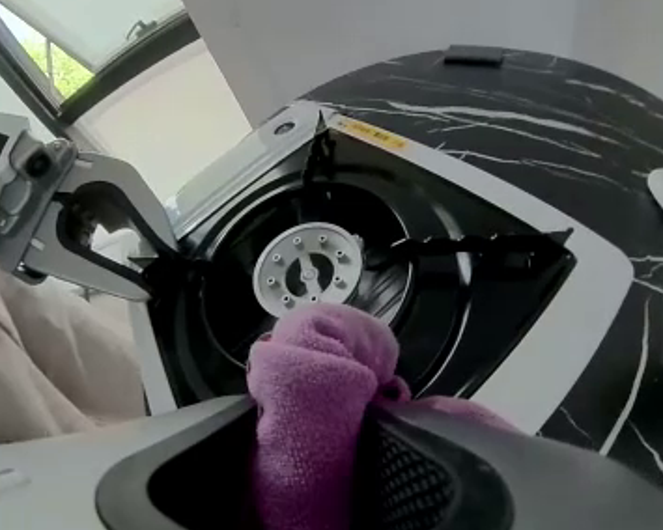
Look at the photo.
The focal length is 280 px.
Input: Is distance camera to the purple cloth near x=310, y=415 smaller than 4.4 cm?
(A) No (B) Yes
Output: A
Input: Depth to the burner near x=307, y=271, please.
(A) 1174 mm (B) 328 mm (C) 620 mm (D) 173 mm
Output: D
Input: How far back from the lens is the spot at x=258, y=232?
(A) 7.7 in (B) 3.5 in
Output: A
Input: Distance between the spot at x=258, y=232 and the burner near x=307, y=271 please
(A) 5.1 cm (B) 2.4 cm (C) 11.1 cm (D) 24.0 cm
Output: A
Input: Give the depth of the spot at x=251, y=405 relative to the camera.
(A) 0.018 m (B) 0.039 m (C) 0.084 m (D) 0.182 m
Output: C
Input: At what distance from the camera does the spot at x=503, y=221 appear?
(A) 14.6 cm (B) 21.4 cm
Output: A
